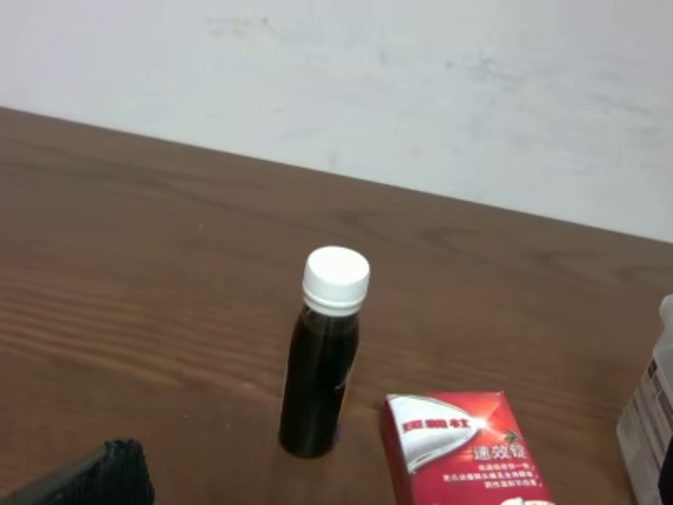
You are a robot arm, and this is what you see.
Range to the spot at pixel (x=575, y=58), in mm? 505 millimetres
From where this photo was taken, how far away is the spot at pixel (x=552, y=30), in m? 0.496 metres
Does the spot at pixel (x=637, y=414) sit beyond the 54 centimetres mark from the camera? no
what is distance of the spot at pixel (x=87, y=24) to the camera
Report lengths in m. 0.556 metres
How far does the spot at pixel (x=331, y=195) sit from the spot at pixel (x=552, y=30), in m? 0.264 metres
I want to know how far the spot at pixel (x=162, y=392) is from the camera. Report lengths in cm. 31.7 centimetres
